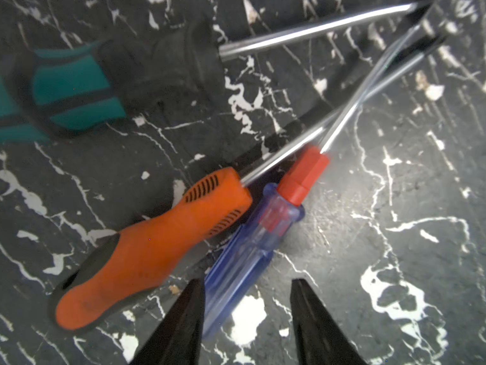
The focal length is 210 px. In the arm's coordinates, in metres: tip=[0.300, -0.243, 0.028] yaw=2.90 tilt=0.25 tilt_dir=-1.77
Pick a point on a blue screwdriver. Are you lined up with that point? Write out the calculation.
Blue screwdriver: pixel (248, 244)
Where the gripper would land: (249, 288)
Offset right in the image ≈ 0.000 m
Offset up in the image ≈ 0.020 m
Image right, in the arm's axes = (cos(yaw), sin(yaw)) = (cos(2.90), sin(2.90)) = (-0.971, 0.239)
Image up, in the arm's axes = (-sin(yaw), cos(yaw)) = (-0.239, -0.971)
Move = offset right × image right + offset up × image up = 0.000 × (-0.971, 0.239) + 0.020 × (-0.239, -0.971) = (-0.005, -0.019) m
Target = tip + move = (0.300, -0.243) + (-0.005, -0.019) = (0.295, -0.262) m
Length of the move = √((-0.005)² + (-0.019)²) = 0.01965 m
Lined up (within 0.02 m)? 0.01965 < 0.02, so yes
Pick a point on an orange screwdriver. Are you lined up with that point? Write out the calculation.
Orange screwdriver: pixel (148, 251)
Where the gripper would land: (249, 288)
Offset right in the image ≈ -0.040 m
Offset up in the image ≈ 0.021 m
Image right, in the arm's axes = (cos(yaw), sin(yaw)) = (cos(2.90), sin(2.90)) = (-0.971, 0.239)
Image up, in the arm's axes = (-sin(yaw), cos(yaw)) = (-0.239, -0.971)
Move = offset right × image right + offset up × image up = -0.040 × (-0.971, 0.239) + 0.021 × (-0.239, -0.971) = (0.034, -0.030) m
Target = tip + move = (0.300, -0.243) + (0.034, -0.030) = (0.334, -0.273) m
Length of the move = √(0.034² + (-0.030)²) = 0.045 m
Lined up (within 0.02 m)? 0.045 ≥ 0.02, so no
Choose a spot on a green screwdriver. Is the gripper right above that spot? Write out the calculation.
Green screwdriver: pixel (50, 96)
Where the gripper would land: (249, 288)
Offset right in the image ≈ -0.064 m
Offset up in the image ≈ 0.077 m
Image right, in the arm's axes = (cos(yaw), sin(yaw)) = (cos(2.90), sin(2.90)) = (-0.971, 0.239)
Image up, in the arm's axes = (-sin(yaw), cos(yaw)) = (-0.239, -0.971)
Move = offset right × image right + offset up × image up = -0.064 × (-0.971, 0.239) + 0.077 × (-0.239, -0.971) = (0.044, -0.090) m
Target = tip + move = (0.300, -0.243) + (0.044, -0.090) = (0.344, -0.333) m
Length of the move = √(0.044² + (-0.090)²) = 0.100 m
Lined up (within 0.02 m)? 0.100 ≥ 0.02, so no
